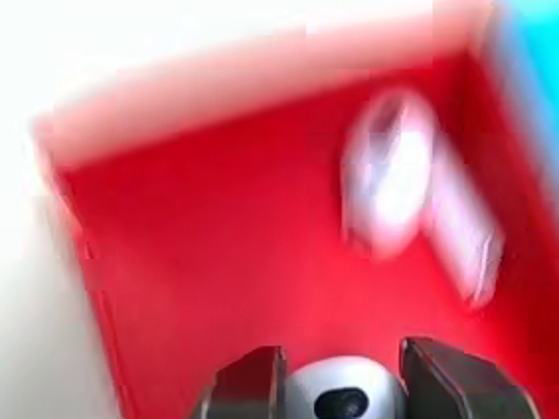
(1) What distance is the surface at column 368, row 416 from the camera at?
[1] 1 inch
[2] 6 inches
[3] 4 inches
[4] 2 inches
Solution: 3
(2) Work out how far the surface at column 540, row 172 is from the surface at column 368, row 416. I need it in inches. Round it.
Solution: 3 inches.
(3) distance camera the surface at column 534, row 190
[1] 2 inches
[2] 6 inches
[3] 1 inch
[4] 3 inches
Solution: 2
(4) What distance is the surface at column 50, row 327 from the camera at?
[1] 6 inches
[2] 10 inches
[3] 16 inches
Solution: 1
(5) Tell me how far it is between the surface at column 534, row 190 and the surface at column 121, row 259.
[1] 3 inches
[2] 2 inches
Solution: 1
